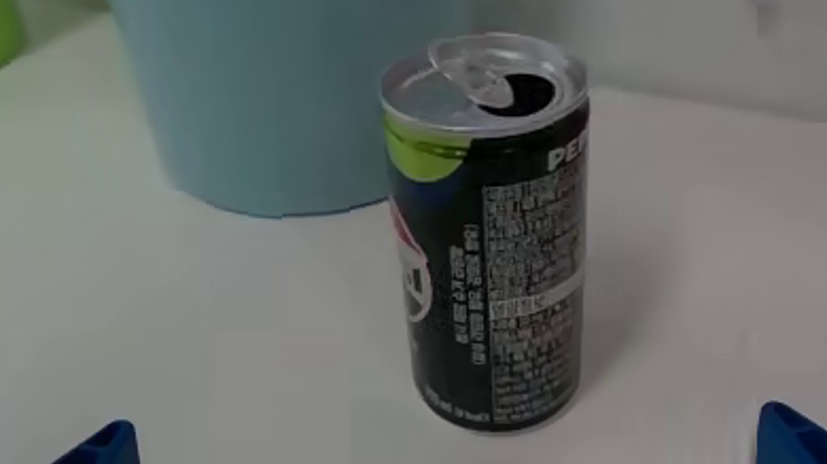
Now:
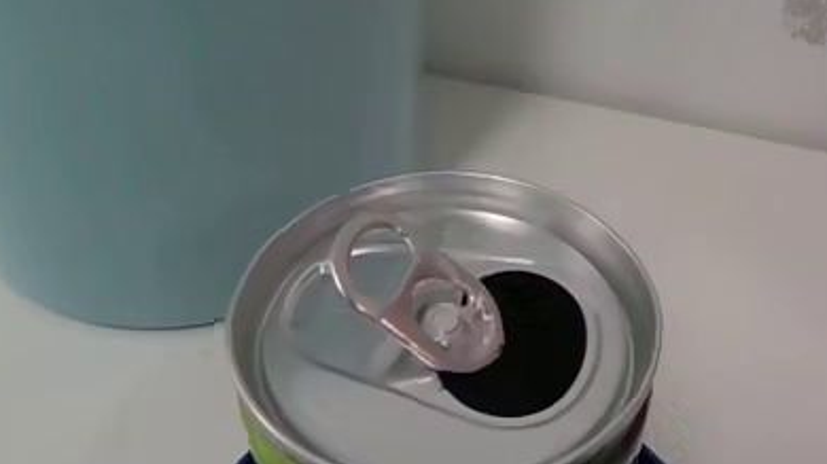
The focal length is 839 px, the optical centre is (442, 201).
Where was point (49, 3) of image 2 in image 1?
out of view
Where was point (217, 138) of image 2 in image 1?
[333, 72]
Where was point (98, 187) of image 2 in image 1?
[255, 105]
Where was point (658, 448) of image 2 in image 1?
[629, 285]
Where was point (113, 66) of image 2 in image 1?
[273, 18]
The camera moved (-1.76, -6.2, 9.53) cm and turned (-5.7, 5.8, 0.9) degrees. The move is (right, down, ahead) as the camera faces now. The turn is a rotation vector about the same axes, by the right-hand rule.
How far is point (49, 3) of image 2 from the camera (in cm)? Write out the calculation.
Same point in image 1: out of view, so can't triangulate
Depth ~ 17.1 cm
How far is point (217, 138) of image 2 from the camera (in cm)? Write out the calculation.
Same point in image 1: (333, 72)
Lens distortion: small
With the camera's turn undone = (333, 72) rotated by (5.7, -5.8, -0.9) degrees = (239, -16)
Parallax in y = -16 - 138 = -154 px
Pixels from centre = -16 - 201 = -217 px
Depth = (focal length * move down - pixels from centre * move ahead) / parallax = (839 * (-6.2) - (-217) * 9.53) / (-154) = (-5201.8 - (-2068.01)) / (-154) = -3133.79 / (-154) = 20.3 cm
